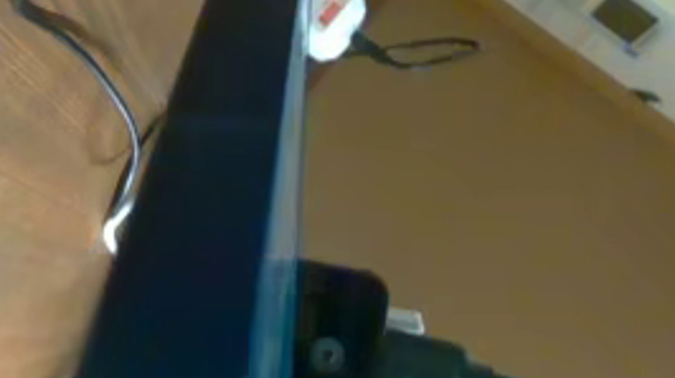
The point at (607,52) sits 38.1 inches from the camera.
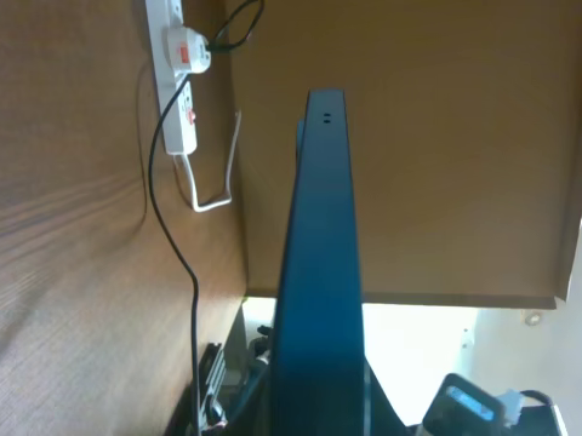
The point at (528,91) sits 30.8 inches from the camera.
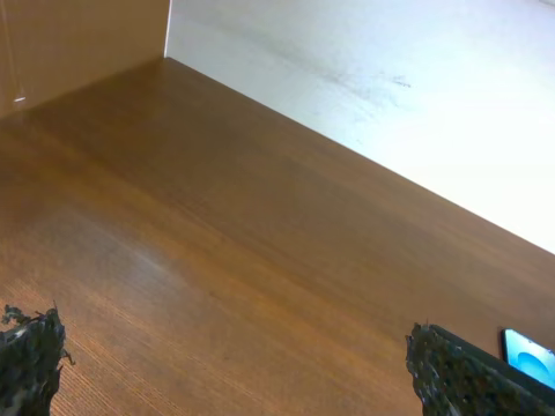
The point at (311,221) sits 24.4 inches from the camera.
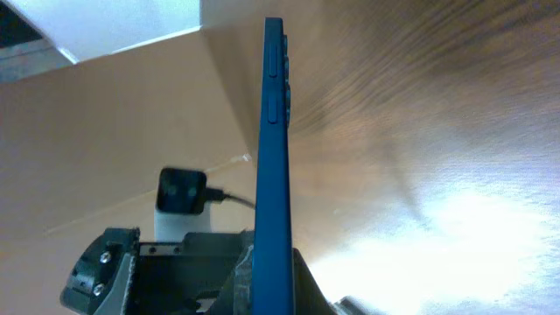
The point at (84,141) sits 29.9 inches from the camera.
